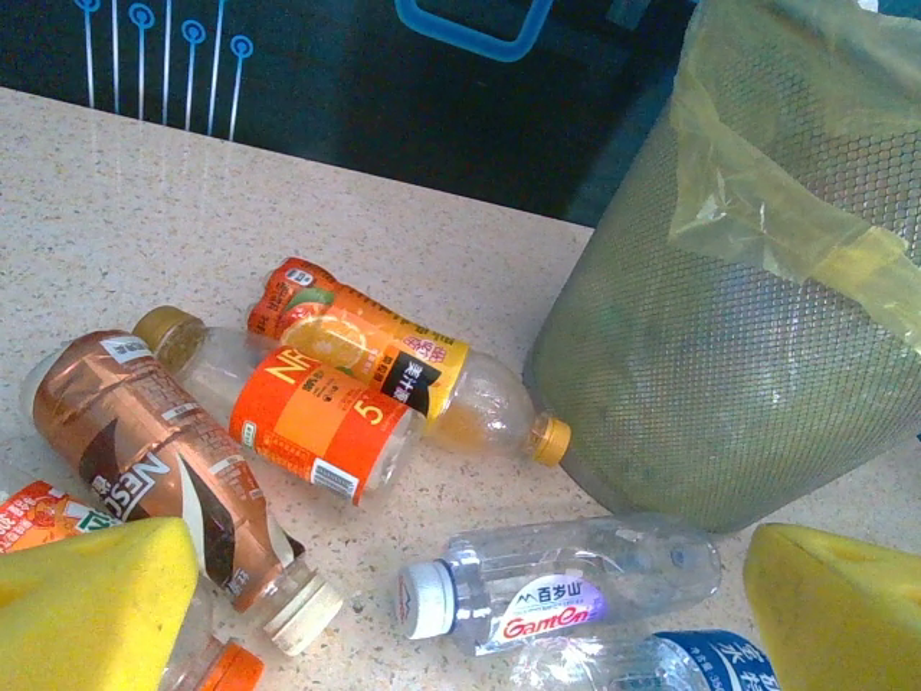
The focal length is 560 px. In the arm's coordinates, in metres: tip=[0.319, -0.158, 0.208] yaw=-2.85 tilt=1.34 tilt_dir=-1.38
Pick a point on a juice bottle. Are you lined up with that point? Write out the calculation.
Juice bottle: pixel (475, 402)
Spot straight below the gripper: below the picture
Error right in the picture ~ 0.064 m
Error up in the picture ~ 0.178 m
Picture right, in the arm's axes = (cos(yaw), sin(yaw)) = (cos(-2.85), sin(-2.85)) = (-0.958, -0.287)
Picture up, in the arm's axes = (-sin(yaw), cos(yaw)) = (0.287, -0.958)
Move = error right * picture right + error up * picture up = 0.064 * (-0.958, -0.287) + 0.178 * (0.287, -0.958) = (-0.010, -0.189) m
New position = tip + move = (0.319, -0.158) + (-0.010, -0.189) = (0.309, -0.347) m
Length of the move = sqrt((-0.010)**2 + (-0.189)**2) = 0.189 m
Lined up (within 0.02 m)? 0.189 >= 0.02, so no
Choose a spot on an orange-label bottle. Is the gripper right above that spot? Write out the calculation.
Orange-label bottle: pixel (314, 421)
Spot straight below the gripper: below the picture
Error right in the picture ~ -0.022 m
Error up in the picture ~ 0.131 m
Picture right, in the arm's axes = (cos(yaw), sin(yaw)) = (cos(-2.85), sin(-2.85)) = (-0.958, -0.287)
Picture up, in the arm's axes = (-sin(yaw), cos(yaw)) = (0.287, -0.958)
Move = error right * picture right + error up * picture up = -0.022 * (-0.958, -0.287) + 0.131 * (0.287, -0.958) = (0.059, -0.119) m
New position = tip + move = (0.319, -0.158) + (0.059, -0.119) = (0.378, -0.277) m
Length of the move = sqrt(0.059**2 + (-0.119)**2) = 0.133 m
Lined up (within 0.02 m)? 0.133 >= 0.02, so no
